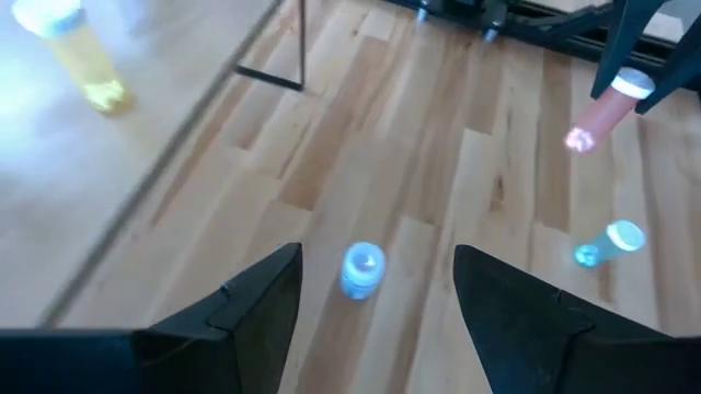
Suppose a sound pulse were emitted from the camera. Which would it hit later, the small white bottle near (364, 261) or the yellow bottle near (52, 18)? the small white bottle
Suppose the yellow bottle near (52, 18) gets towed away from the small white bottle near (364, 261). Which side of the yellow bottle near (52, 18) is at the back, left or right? right
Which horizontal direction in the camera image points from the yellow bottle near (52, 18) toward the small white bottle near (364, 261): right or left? right
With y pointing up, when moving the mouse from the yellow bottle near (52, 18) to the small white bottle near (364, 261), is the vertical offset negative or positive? negative
